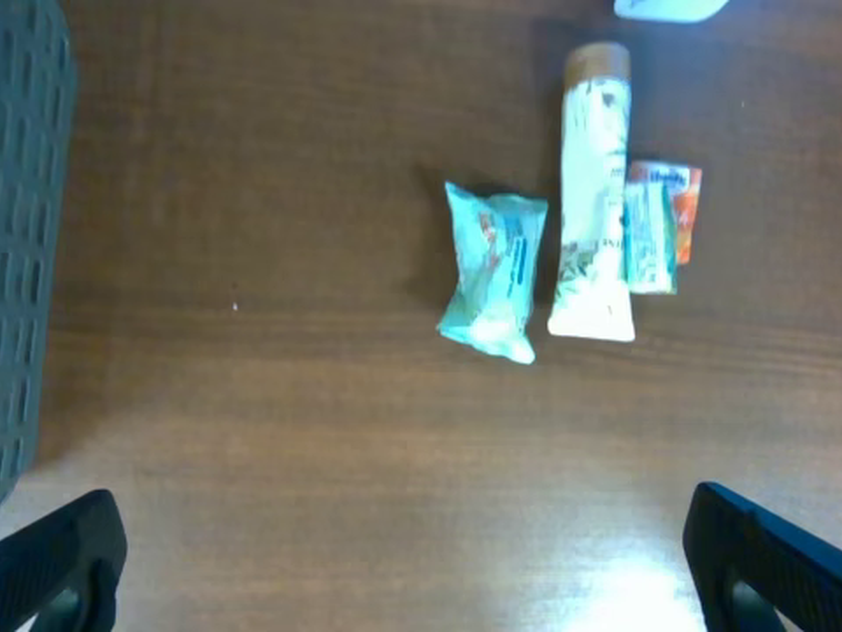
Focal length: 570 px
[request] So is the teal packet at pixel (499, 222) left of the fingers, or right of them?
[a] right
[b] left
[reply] [a] right
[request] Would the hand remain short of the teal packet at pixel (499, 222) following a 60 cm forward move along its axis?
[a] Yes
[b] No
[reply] [b] No
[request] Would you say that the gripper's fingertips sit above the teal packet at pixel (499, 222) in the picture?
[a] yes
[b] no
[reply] [b] no
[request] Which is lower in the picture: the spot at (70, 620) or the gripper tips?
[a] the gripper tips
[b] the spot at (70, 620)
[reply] [b] the spot at (70, 620)
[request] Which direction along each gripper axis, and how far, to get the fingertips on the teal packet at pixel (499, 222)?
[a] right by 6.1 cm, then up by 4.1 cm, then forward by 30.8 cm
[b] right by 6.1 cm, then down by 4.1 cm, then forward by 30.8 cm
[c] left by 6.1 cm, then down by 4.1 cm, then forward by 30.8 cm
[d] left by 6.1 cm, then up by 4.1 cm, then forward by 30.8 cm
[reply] [b] right by 6.1 cm, then down by 4.1 cm, then forward by 30.8 cm
